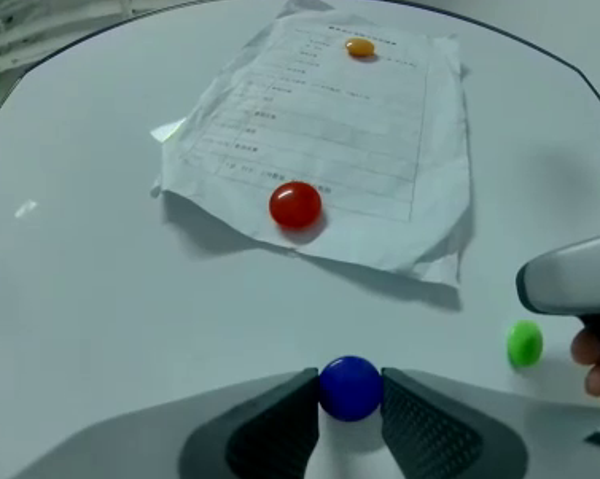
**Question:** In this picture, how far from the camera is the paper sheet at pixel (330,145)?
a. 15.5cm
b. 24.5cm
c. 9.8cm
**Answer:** a

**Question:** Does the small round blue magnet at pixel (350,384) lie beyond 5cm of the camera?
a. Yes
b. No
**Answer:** a

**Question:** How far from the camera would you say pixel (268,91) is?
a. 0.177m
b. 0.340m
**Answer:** a

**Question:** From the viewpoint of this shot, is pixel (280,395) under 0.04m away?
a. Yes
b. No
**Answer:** b

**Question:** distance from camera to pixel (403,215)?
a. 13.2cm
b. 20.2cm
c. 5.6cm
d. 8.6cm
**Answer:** a

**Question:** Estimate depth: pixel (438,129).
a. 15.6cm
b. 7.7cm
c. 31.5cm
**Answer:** a

